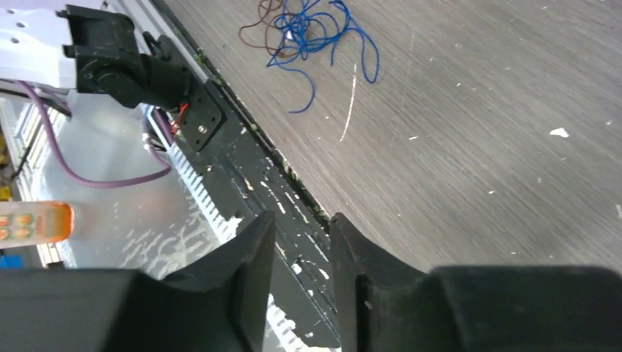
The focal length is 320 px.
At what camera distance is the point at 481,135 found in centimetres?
26.1

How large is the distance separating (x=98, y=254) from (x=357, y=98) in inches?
20.75

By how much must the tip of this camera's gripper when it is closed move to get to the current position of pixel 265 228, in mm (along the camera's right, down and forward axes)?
(-12, 0, -32)

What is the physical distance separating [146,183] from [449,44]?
454 mm

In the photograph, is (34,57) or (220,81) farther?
(220,81)

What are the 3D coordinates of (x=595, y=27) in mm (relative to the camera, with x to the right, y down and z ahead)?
(207, -109, 226)

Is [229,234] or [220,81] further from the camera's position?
[220,81]

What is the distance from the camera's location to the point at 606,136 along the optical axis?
0.721ft

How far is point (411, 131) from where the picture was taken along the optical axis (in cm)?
29.1

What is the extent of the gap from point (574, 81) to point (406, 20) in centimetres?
14.4

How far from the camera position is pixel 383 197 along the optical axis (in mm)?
302

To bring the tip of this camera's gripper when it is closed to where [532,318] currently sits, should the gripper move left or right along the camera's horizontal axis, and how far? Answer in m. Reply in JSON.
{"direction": "right", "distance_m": 0.025}

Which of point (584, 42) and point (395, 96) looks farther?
point (395, 96)

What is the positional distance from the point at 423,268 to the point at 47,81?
1.361ft

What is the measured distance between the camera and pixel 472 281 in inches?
1.31

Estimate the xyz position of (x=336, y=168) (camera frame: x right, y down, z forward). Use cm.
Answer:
(3.0, -1.2, 32.9)

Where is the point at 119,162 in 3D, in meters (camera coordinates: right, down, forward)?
(-0.321, -0.030, 0.540)

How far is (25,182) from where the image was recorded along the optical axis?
2.441 ft

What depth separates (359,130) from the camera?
1.043 ft

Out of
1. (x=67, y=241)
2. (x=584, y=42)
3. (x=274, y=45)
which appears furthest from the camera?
(x=67, y=241)

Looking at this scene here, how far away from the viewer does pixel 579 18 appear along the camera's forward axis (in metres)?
0.230

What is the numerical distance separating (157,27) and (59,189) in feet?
1.350

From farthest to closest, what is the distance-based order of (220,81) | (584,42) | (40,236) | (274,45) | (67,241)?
(67,241) → (40,236) → (220,81) → (274,45) → (584,42)

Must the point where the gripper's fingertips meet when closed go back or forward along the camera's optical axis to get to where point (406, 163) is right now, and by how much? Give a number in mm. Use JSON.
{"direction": "forward", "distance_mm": 143}

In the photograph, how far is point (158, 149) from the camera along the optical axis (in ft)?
1.598

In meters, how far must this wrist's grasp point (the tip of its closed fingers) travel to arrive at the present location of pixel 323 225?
0.192

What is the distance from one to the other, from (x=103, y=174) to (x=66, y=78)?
0.932 feet
